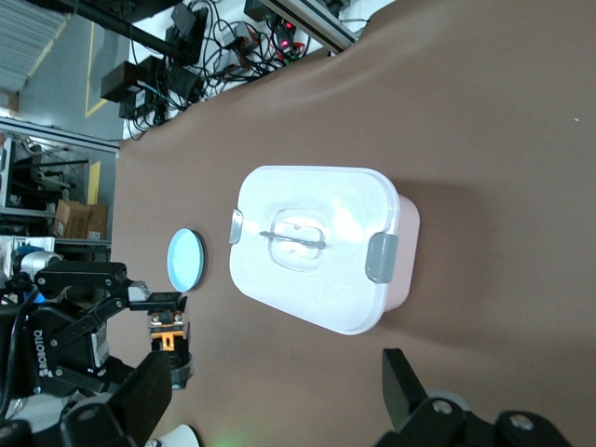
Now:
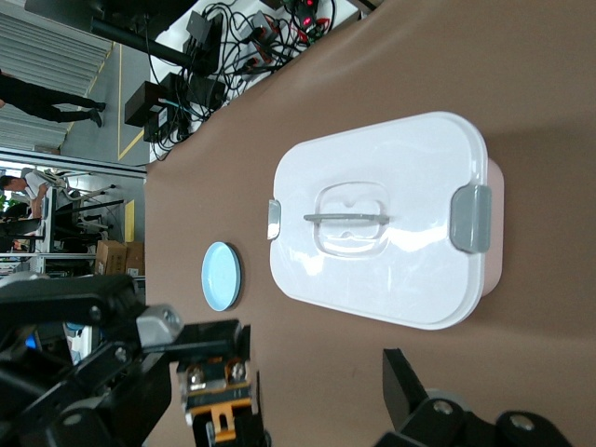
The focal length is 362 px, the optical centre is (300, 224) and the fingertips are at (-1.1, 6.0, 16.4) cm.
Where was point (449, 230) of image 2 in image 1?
[365, 263]
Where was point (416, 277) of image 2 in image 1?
[339, 294]
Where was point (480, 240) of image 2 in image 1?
[384, 275]
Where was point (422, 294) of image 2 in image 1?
[341, 308]
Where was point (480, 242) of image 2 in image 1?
[385, 276]
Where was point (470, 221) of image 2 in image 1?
[380, 259]
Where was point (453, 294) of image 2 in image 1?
[362, 312]
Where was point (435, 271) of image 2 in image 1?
[352, 292]
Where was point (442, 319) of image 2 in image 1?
[353, 328]
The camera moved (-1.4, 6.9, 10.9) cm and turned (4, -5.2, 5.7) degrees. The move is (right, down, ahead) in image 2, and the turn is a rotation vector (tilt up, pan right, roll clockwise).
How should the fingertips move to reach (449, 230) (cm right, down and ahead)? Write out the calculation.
Match in image 1: (365, 263)
Lens distortion: small
With the camera's turn undone = (365, 263) rotated by (-4, 5.2, -5.7) degrees = (405, 281)
Parallax in y = 281 − 230 = 51 px
Pixels from centre = 281 − 224 = 57 px
Depth = (focal length × move down − pixels from centre × move ahead) ÷ parallax = (362 × 6.9 − 57 × 10.9) ÷ 51 = (2497.8 − 621.3) ÷ 51 = 1876.5 ÷ 51 = 36.8 cm
Right of the camera = (x − centre x) × depth ÷ focal length = (449 − 300) × 36.8 ÷ 362 = 15.1 cm
Down from the camera = (y − centre y) × depth ÷ focal length = (230 − 224) × 36.8 ÷ 362 = 0.6 cm
Offset = (right, down, depth) − fingertips = (15.1, 0.6, 36.8) − (-1.1, 6.0, 16.4) = (16.2, -5.4, 20.4) cm
Would closing now pinch that exact spot? no
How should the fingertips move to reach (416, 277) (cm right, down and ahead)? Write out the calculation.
Match in image 1: (339, 294)
Lens distortion: small
With the camera's turn undone = (339, 294) rotated by (-4, 5.2, -5.7) degrees = (382, 316)
Parallax in y = 316 − 277 = 39 px
Pixels from centre = 316 − 224 = 92 px
Depth = (focal length × move down − pixels from centre × move ahead) ÷ parallax = (362 × 6.9 − 92 × 10.9) ÷ 39 = (2497.8 − 1002.8) ÷ 39 = 1495 ÷ 39 = 38.3 cm
Right of the camera ≈ 12.4 cm
Down from the camera ≈ 5.6 cm
Offset = (right, down, depth) − fingertips = (12.4, 5.6, 38.3) − (-1.1, 6.0, 16.4) = (13.5, -0.4, 21.9) cm
Would closing now pinch that exact spot? no
